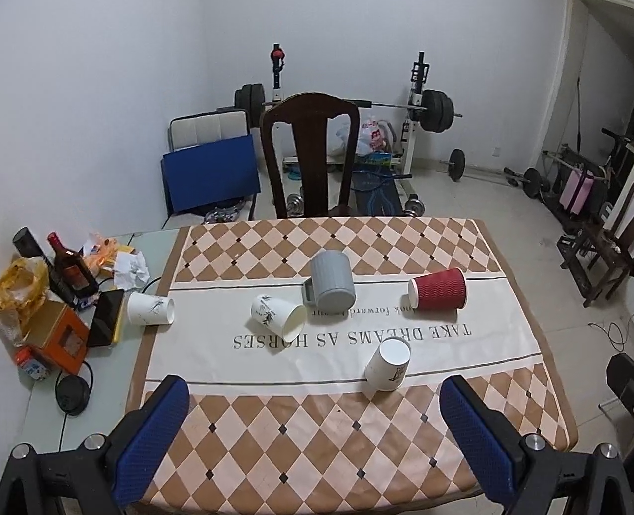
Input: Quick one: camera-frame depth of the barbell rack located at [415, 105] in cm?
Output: 186.3
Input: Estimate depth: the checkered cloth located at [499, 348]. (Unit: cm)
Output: 50.8
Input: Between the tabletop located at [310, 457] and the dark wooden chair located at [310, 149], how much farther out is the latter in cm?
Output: 78.0
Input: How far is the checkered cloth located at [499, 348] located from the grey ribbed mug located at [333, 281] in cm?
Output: 36.5
